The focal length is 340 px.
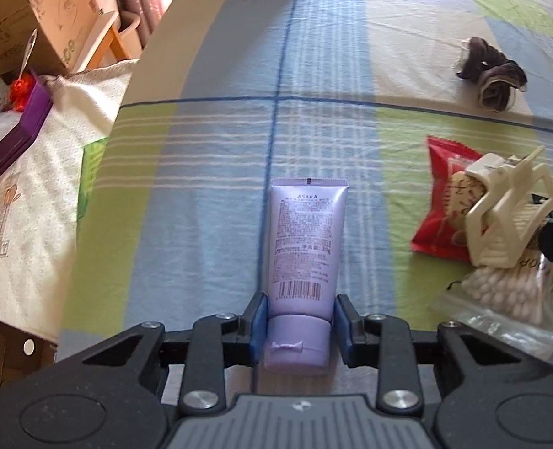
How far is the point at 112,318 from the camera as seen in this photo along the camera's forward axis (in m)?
0.170

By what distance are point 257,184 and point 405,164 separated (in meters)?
0.094

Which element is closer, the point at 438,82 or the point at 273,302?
the point at 273,302

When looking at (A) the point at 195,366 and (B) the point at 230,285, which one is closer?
(A) the point at 195,366

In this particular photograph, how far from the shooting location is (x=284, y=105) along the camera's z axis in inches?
8.97

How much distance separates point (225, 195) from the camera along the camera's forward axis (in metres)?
0.200

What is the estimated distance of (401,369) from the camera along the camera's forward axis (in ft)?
0.222

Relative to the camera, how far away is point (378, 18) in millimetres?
272

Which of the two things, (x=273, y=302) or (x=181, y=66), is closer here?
(x=273, y=302)

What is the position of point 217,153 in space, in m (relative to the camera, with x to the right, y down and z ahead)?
(-0.038, -0.045, 0.214)

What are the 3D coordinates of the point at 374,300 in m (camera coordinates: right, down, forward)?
(0.050, 0.039, 0.168)

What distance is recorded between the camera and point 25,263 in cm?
48.6

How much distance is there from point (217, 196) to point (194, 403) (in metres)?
0.150

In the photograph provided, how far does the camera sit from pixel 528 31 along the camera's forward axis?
272 mm

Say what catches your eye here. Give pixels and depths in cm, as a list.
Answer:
- lilac tube [308, 243]: 15.1 cm
- checked sheet [216, 184]: 20.4 cm
- red packet [442, 198]: 16.9 cm

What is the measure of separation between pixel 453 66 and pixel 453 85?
28mm

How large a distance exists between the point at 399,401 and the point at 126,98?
273mm

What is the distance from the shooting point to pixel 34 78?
61.3cm
